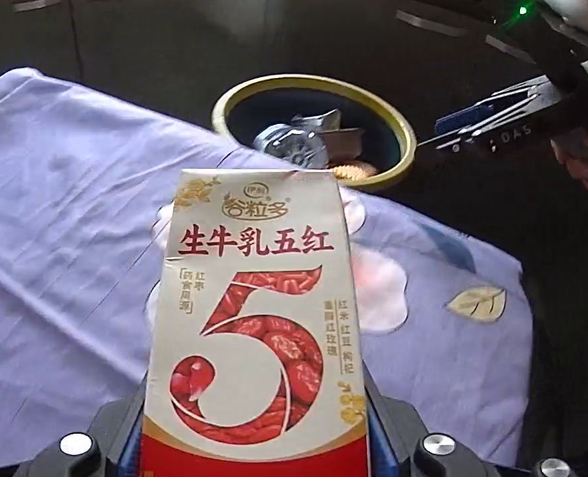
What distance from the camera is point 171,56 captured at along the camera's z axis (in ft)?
2.506

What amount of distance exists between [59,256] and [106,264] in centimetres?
3.6

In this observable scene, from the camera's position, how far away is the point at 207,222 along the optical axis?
11.5 cm

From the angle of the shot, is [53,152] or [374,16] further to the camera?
[374,16]

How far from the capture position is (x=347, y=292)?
10.3 cm

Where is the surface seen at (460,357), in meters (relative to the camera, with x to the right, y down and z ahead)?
(0.102, 0.070, 0.228)

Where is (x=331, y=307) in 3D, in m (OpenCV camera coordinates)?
(0.009, 0.017, 0.100)

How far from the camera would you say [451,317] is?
247mm

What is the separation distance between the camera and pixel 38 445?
158 mm

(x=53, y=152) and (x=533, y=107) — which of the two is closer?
(x=533, y=107)

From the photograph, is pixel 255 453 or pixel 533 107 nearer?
pixel 255 453

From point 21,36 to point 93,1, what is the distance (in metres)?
0.217

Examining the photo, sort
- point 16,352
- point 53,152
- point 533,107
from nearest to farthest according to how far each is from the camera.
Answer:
point 16,352, point 533,107, point 53,152

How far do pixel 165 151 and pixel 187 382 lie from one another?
10.43 inches

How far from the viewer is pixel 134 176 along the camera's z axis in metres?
0.293

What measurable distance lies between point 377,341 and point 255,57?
687mm

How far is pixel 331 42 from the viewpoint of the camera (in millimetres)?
723

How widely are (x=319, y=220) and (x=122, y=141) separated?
0.869 feet

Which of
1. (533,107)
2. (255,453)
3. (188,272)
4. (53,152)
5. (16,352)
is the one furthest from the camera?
(53,152)

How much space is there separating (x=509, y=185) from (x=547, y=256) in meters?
0.368

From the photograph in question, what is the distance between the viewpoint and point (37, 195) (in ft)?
0.884

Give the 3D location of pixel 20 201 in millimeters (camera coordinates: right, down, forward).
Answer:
(-208, -32, 263)

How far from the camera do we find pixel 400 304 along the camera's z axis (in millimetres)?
248
